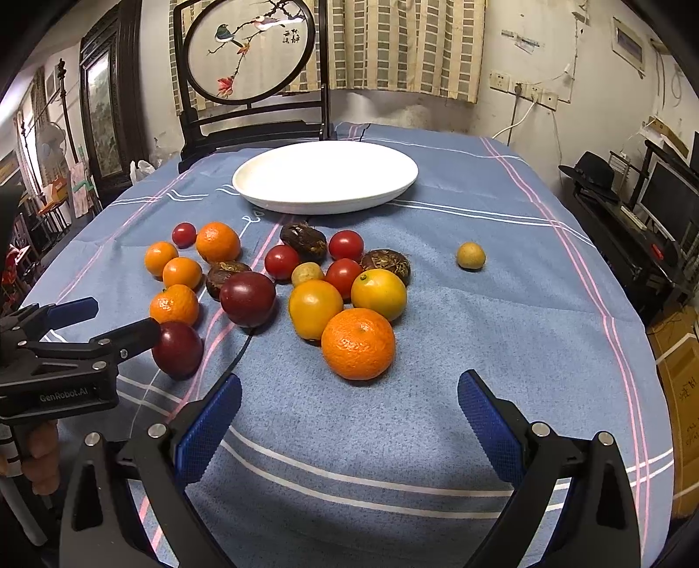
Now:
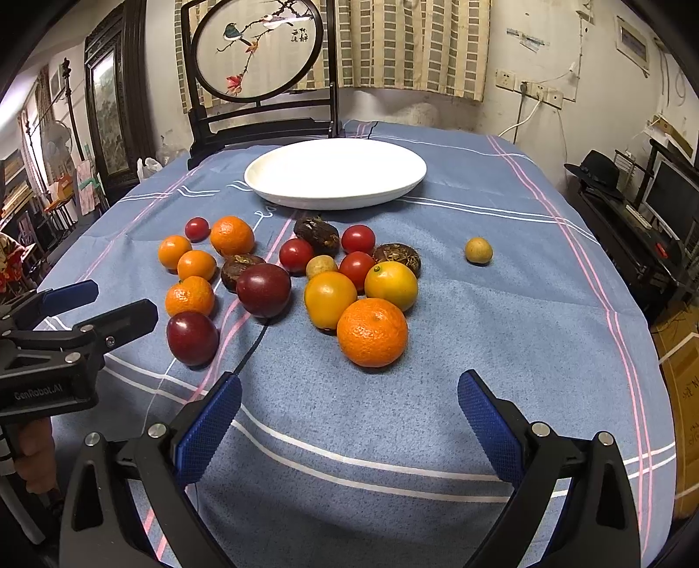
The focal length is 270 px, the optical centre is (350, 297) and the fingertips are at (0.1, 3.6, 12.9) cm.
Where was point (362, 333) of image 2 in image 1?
[346, 346]
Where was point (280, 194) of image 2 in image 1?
[268, 198]
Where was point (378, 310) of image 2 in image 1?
[364, 321]
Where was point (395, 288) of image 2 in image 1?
[382, 297]
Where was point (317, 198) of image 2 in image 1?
[305, 202]
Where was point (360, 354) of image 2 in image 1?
[345, 368]
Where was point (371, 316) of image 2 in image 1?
[356, 327]
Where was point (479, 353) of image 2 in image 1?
[471, 363]
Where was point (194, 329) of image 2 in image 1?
[177, 339]
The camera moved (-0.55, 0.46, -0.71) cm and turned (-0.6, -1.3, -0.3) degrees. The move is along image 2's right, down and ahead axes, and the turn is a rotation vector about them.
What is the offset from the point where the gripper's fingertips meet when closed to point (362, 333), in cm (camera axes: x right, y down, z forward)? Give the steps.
Match in image 1: (346, 346)
Lens distortion: small
Without the rotation = (346, 346) rotated by (0.6, 1.3, 0.3) degrees = (352, 343)
Disparity in x = 352 − 362 = -10 px
Pixels from centre = 352 − 350 = 2 px
Depth = (focal length × move right − pixels from centre × move ahead) / disparity = (270 × (-0.55) − 2 × (-0.71)) / (-10) = (-148.5 − (-1.42)) / (-10) = -147.08 / (-10) = 14.7 cm
Right of the camera = (x − centre x) × depth / focal length = (362 − 350) × 14.7 / 270 = 0.7 cm
Down from the camera = (y − centre y) × depth / focal length = (333 − 297) × 14.7 / 270 = 2.0 cm
Offset = (right, down, depth) − fingertips = (0.7, 2.0, 14.7) − (0.1, 3.6, 12.9) = (0.6, -1.6, 1.8) cm
Between the fingers? no
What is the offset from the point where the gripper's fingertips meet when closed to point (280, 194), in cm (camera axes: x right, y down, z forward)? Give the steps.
Match in image 1: (268, 198)
Lens distortion: small
Without the rotation = (268, 198) rotated by (0.6, 1.3, 0.3) degrees = (275, 195)
Disparity in x = 275 − 280 = -5 px, too small to triangulate
Depth ≈ 26.7 cm
Right of the camera ≈ -7.5 cm
Down from the camera ≈ -11.0 cm
Offset = (right, down, depth) − fingertips = (-7.5, -11.0, 26.7) − (0.1, 3.6, 12.9) = (-7.6, -14.6, 13.8) cm
Between the fingers? no
